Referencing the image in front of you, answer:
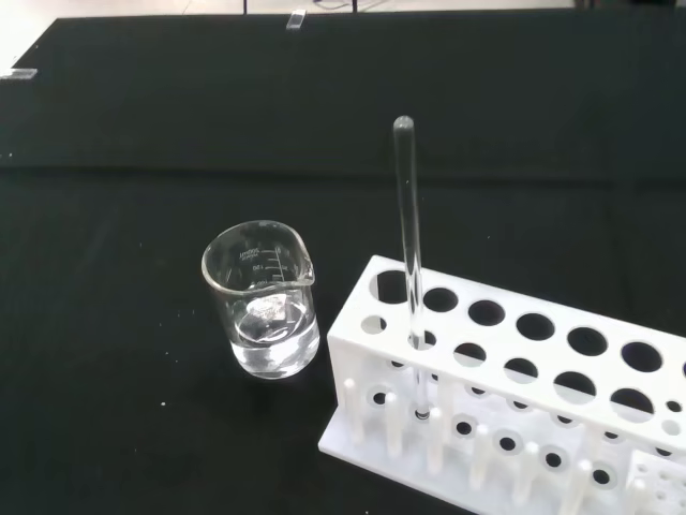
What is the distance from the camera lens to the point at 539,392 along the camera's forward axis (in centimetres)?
34.6

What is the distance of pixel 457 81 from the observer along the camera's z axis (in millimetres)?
719

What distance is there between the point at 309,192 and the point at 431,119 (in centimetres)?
15.9

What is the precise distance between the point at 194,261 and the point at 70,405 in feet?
0.50

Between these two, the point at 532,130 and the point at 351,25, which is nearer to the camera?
the point at 532,130

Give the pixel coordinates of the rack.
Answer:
(535, 374)

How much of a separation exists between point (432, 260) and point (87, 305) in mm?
284

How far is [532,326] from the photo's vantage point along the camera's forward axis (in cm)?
39.1

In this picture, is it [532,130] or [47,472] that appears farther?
[532,130]

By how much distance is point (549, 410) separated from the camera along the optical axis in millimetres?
344

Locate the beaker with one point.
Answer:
(263, 312)

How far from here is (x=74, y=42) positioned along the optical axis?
33.86 inches

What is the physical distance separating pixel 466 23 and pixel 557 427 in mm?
554

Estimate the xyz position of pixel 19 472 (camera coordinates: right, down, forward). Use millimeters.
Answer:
(-216, 142, 438)

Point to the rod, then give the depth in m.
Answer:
(407, 247), 0.308 m

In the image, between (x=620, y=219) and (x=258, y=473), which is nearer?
(x=258, y=473)

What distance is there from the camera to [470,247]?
0.55 meters

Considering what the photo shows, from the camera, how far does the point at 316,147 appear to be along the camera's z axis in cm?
65.9

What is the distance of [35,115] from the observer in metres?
0.74

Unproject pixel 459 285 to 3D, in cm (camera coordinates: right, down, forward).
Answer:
(6.9, 1.7, 40.1)
